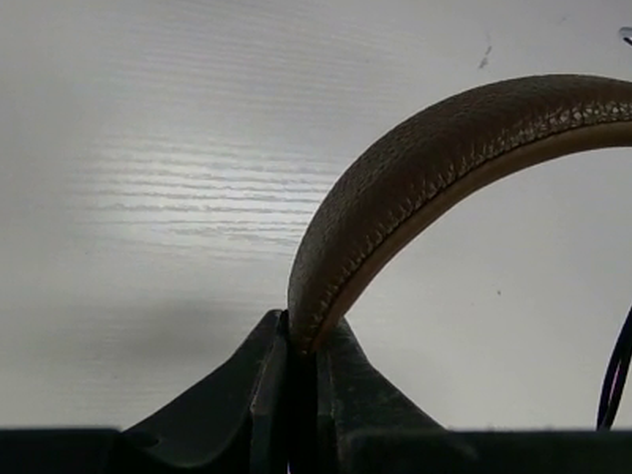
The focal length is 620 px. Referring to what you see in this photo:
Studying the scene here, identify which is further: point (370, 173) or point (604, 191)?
point (604, 191)

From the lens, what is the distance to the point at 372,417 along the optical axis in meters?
0.083

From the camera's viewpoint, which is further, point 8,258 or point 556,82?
point 8,258

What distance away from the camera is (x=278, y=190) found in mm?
327

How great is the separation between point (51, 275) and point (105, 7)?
5.22 inches

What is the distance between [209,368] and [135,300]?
0.049 meters

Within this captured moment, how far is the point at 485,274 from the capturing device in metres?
0.371

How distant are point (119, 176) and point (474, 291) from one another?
21.0cm

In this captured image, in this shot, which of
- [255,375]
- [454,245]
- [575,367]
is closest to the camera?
[255,375]

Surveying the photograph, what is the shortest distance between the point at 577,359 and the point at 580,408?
3.1 cm

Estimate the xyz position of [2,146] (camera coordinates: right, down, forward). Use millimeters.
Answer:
(-140, -41, 279)

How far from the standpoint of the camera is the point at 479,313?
366mm

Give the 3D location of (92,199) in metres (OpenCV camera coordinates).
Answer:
(-0.104, -0.017, 0.291)

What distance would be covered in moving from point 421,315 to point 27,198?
0.211m

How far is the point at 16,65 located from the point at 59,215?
0.071 meters

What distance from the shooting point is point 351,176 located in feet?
0.415

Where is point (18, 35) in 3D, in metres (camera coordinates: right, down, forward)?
(-0.137, -0.092, 0.288)

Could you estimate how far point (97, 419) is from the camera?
28.0cm

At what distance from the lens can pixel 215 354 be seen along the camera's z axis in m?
0.304

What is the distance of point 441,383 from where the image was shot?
1.148 ft

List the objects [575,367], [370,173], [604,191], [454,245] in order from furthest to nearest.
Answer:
[604,191] > [575,367] > [454,245] > [370,173]

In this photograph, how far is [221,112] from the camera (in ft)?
1.052

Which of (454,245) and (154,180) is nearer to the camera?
(154,180)
